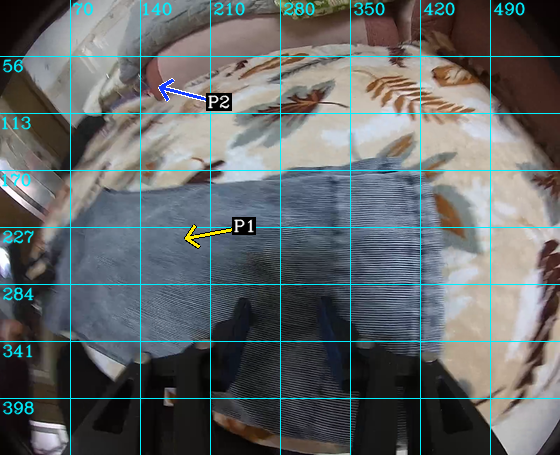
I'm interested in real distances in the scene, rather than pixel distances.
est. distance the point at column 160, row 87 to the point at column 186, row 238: 708 mm.
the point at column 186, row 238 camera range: 158 mm.
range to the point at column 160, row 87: 482 mm.
